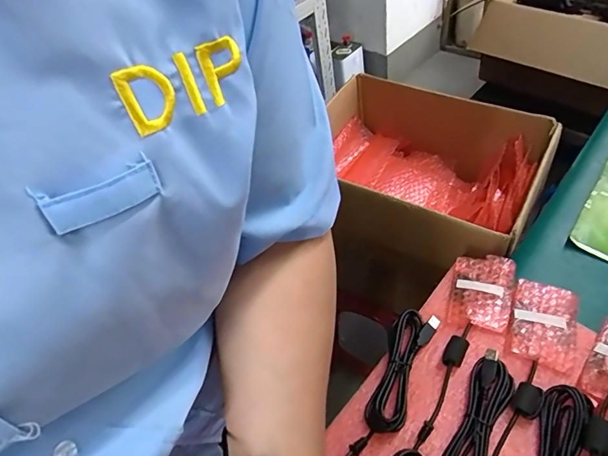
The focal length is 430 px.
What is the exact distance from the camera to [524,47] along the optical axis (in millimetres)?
1094

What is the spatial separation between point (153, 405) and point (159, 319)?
0.10m

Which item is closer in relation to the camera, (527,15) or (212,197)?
(212,197)

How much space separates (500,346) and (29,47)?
499mm

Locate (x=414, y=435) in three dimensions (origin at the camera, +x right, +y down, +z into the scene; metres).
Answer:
(0.113, 0.212, 0.429)

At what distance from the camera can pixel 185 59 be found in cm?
15.5

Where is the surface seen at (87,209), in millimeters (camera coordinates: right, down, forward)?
(-69, -6, 143)

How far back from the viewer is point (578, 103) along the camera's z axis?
1191mm

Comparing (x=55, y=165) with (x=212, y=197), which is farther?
(x=212, y=197)

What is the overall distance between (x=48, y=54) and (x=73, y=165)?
3.3 centimetres

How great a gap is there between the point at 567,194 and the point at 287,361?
555 millimetres

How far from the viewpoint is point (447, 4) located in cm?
203.1

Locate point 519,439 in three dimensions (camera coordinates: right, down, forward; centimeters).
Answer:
(21.5, 21.2, 41.1)

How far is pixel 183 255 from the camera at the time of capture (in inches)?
7.21

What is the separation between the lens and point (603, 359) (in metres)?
0.43

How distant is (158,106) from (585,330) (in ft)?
1.69

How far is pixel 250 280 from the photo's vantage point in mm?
307

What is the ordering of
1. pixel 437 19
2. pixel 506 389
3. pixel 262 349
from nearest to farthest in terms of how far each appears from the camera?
1. pixel 262 349
2. pixel 506 389
3. pixel 437 19

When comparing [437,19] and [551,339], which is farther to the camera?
[437,19]

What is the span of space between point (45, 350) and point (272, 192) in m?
0.15

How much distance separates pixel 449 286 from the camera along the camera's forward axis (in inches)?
21.26

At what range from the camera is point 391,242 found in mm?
696

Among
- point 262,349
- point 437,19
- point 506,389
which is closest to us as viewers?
point 262,349
